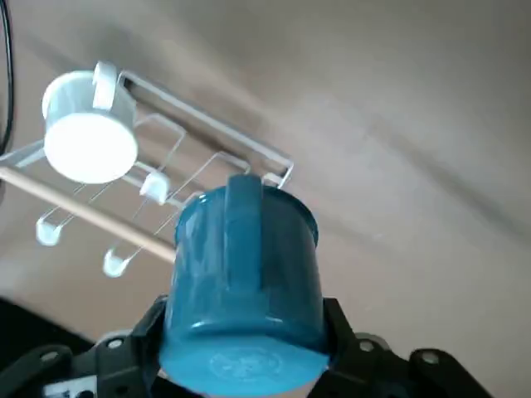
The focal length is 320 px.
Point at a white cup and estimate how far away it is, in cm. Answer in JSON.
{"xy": [91, 147], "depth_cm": 24.2}
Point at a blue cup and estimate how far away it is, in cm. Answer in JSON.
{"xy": [246, 336], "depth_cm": 10.8}
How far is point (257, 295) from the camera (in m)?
0.112
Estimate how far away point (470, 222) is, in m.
0.405
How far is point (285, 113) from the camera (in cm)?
37.2
